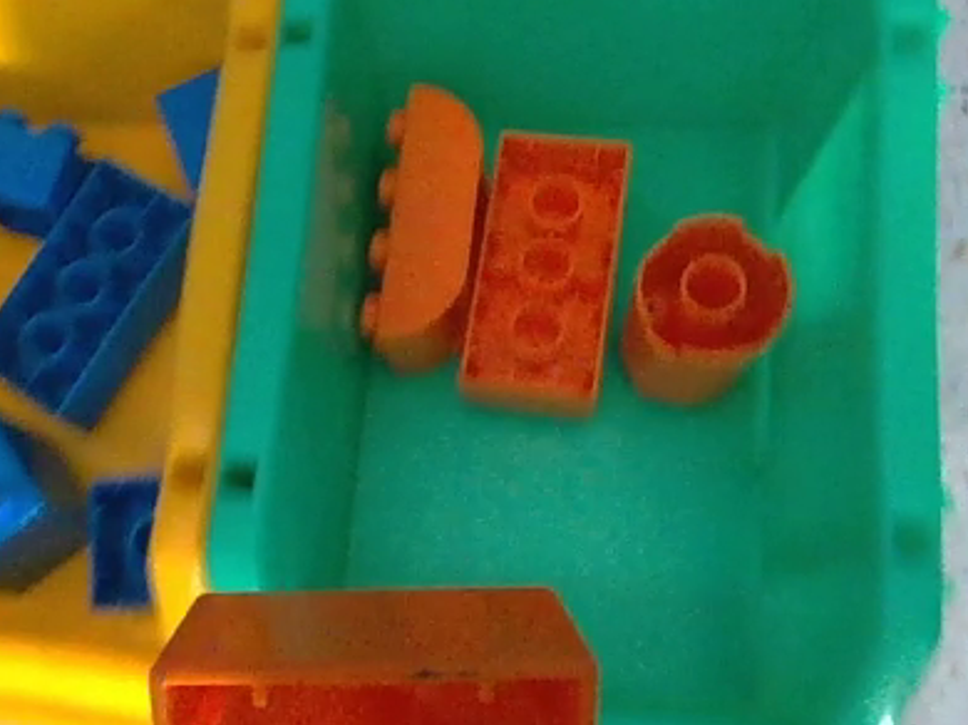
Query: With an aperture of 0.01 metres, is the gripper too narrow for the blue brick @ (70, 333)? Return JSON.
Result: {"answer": true}
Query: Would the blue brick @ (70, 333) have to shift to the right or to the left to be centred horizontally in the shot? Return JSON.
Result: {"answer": "right"}
